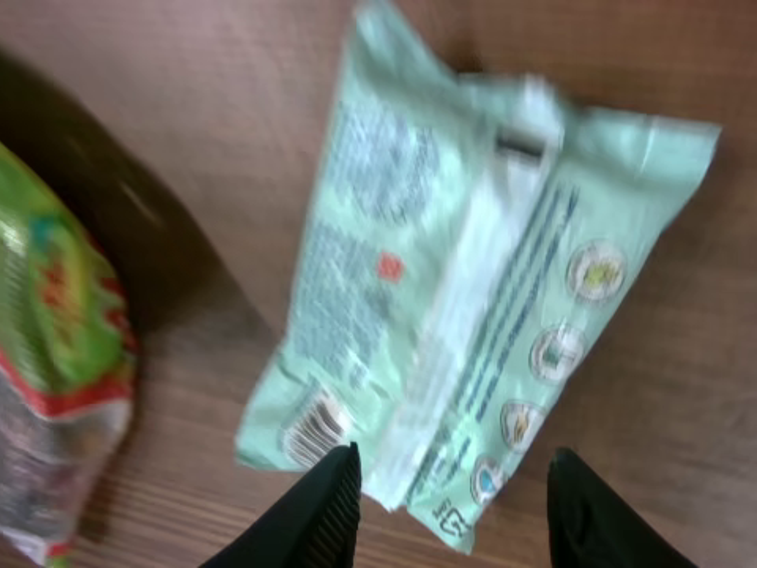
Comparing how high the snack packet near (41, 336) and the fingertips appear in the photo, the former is higher.
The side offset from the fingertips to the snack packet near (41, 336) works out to 12.7 cm left.
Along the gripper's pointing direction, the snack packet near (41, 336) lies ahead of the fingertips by 6.2 cm.
